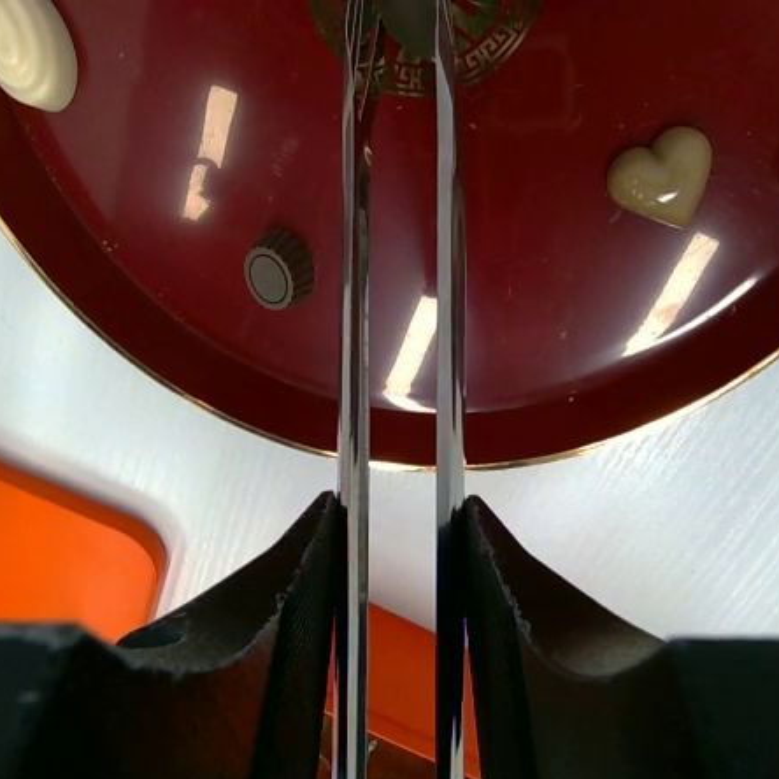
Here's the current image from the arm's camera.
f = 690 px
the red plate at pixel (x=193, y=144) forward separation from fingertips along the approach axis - 0.126 meters.
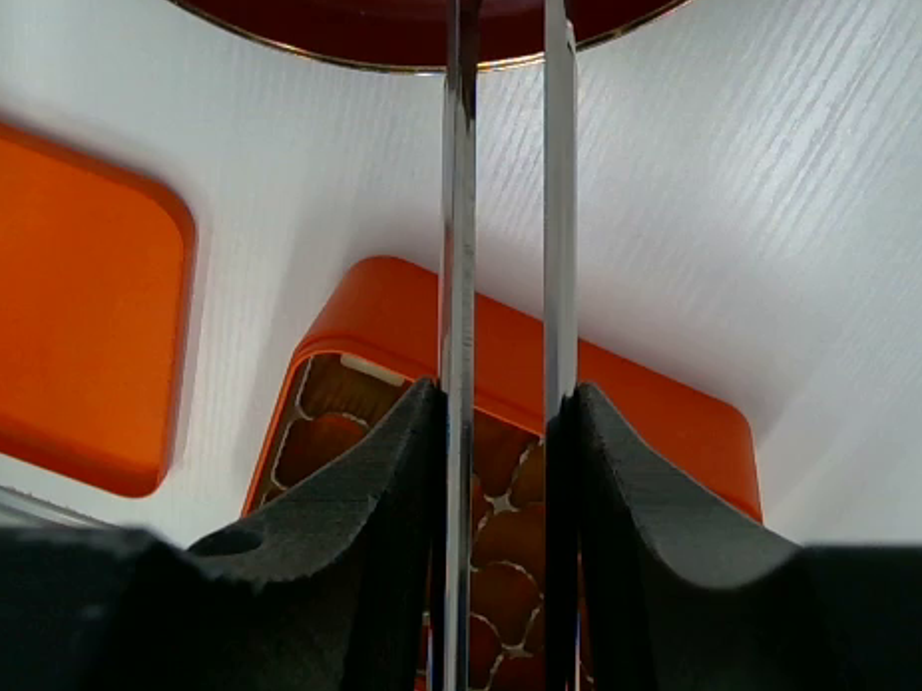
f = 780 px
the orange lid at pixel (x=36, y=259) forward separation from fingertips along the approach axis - 0.141 meters.
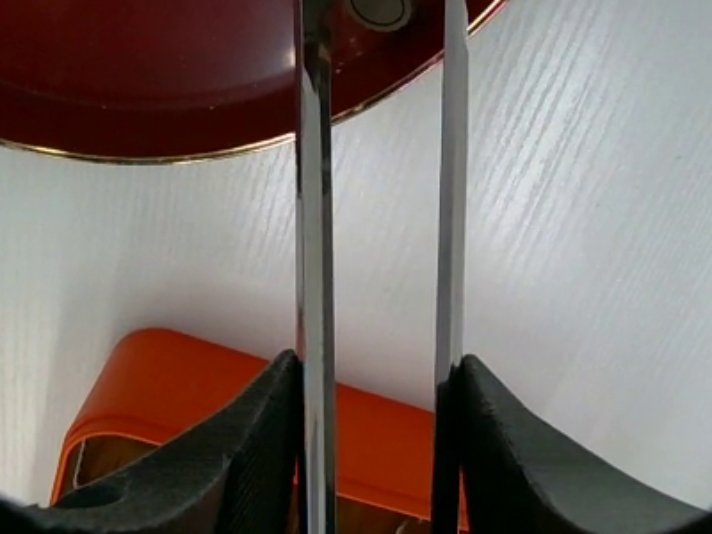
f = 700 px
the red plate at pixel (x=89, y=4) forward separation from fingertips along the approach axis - 0.123 meters.
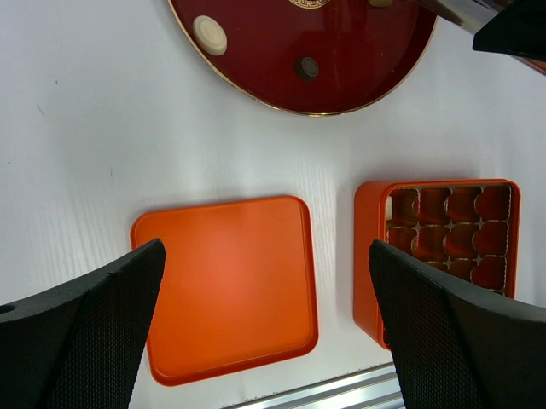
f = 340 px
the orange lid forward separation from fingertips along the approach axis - 0.066 meters.
